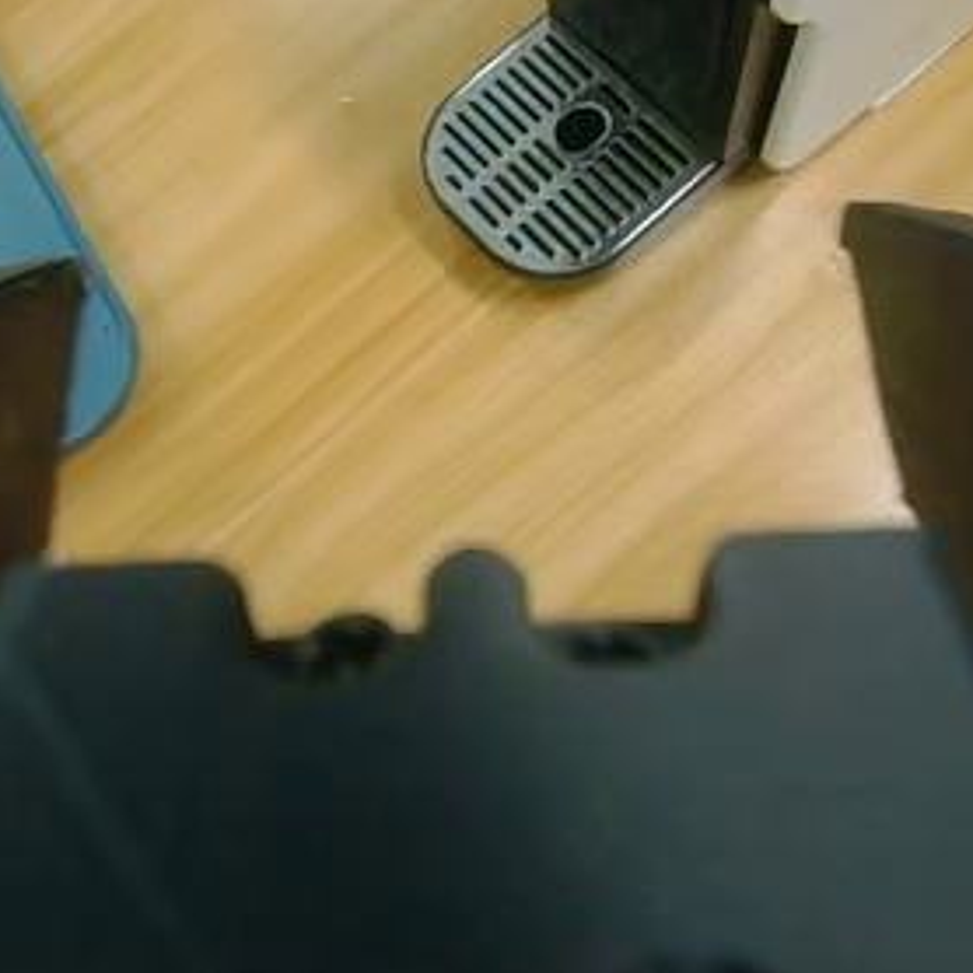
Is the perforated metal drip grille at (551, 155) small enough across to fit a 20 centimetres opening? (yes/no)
yes
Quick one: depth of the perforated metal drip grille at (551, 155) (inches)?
13.7 inches
